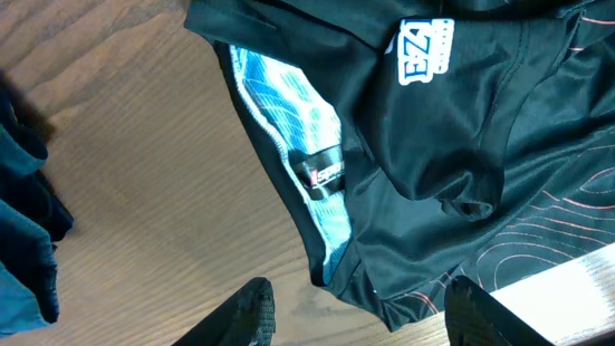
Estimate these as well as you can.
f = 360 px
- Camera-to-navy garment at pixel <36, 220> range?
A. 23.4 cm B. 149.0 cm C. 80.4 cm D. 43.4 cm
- A.
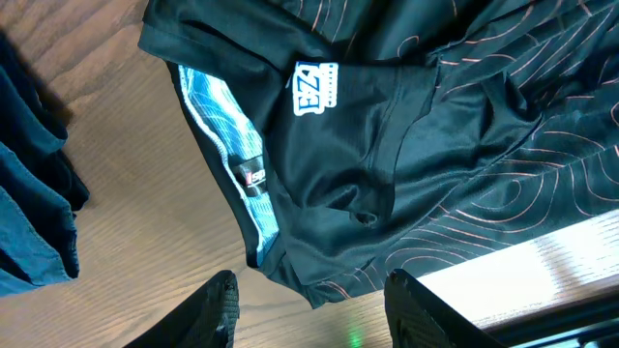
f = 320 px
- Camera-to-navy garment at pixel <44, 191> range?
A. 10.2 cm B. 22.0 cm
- B.
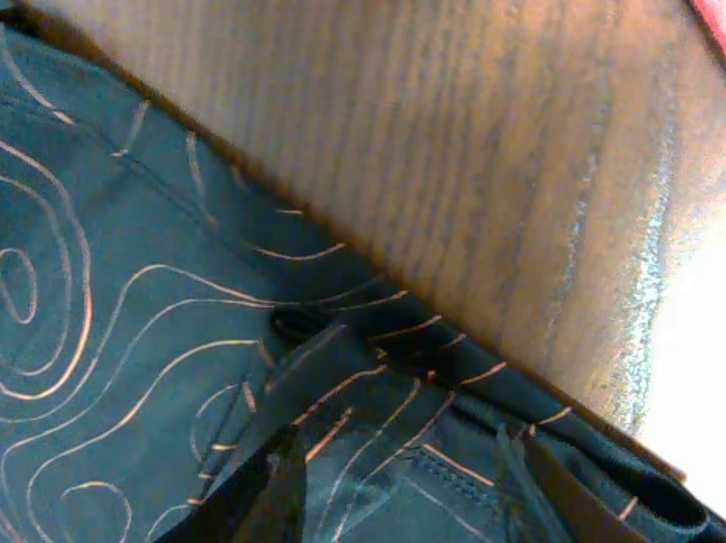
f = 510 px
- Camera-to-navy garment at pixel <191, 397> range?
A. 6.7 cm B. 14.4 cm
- B.
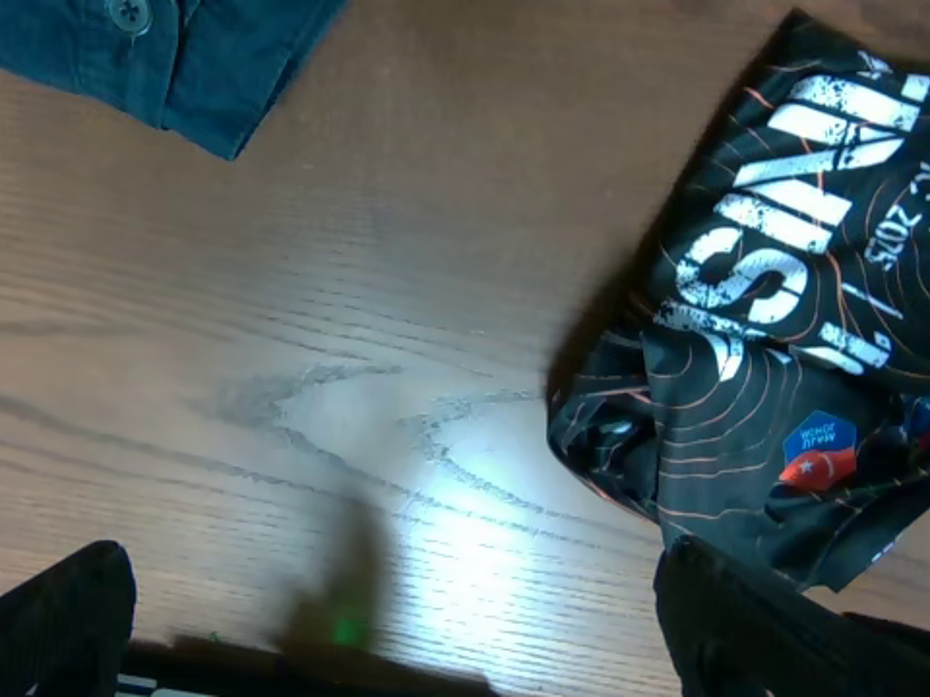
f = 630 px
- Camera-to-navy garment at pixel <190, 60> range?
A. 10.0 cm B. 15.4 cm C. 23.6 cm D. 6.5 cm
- C.
